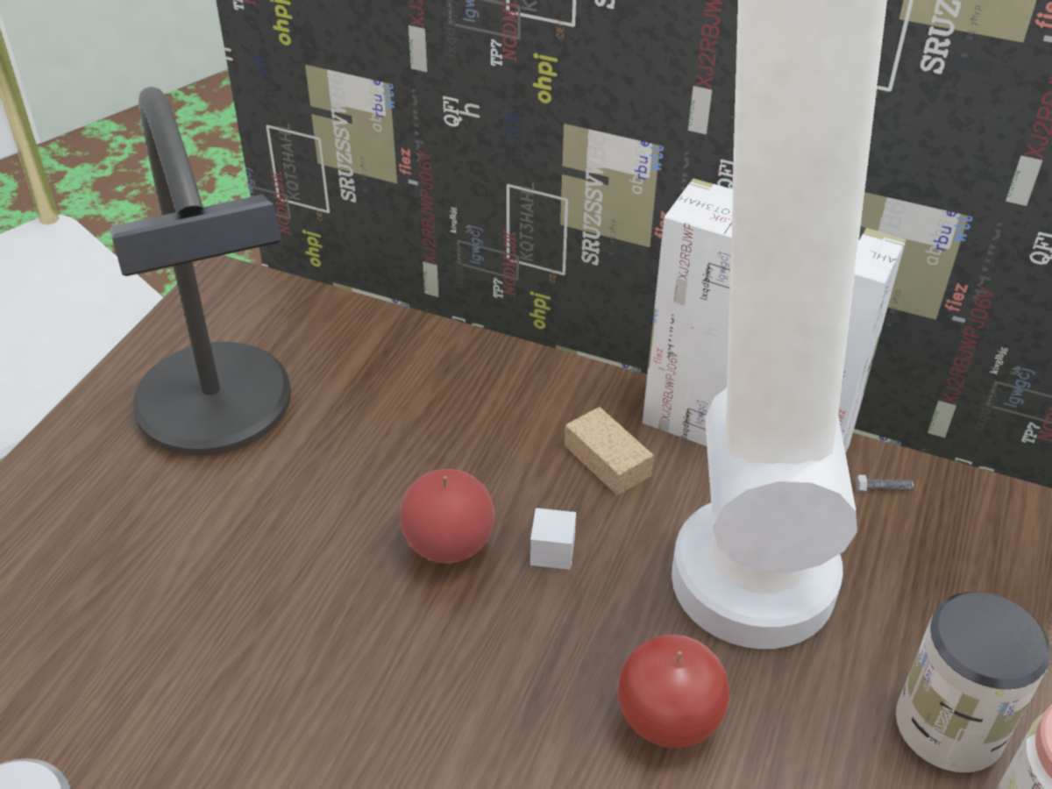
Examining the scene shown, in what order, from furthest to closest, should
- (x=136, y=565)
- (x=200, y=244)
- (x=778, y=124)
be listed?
1. (x=136, y=565)
2. (x=200, y=244)
3. (x=778, y=124)

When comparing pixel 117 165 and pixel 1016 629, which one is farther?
pixel 117 165

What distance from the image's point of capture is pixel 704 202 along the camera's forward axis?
927 mm

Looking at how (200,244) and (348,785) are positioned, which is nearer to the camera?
(200,244)

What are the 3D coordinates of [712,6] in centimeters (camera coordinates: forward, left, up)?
(96.2, -14.6, 30.4)

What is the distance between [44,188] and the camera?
177.6 cm

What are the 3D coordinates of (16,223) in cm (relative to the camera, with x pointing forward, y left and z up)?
(258.8, 107.4, 36.1)

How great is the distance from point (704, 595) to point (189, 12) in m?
2.452

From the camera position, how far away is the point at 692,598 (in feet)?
2.954

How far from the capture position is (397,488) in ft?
3.310

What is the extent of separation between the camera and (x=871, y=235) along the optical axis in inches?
35.43

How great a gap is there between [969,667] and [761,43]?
0.407 meters

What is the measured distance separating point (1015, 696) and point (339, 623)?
467mm

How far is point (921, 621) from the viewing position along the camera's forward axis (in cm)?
91.8

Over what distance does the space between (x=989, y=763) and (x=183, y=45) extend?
8.634 ft

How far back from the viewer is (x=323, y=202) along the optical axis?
1268 millimetres

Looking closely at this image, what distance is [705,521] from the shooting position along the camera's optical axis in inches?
37.06
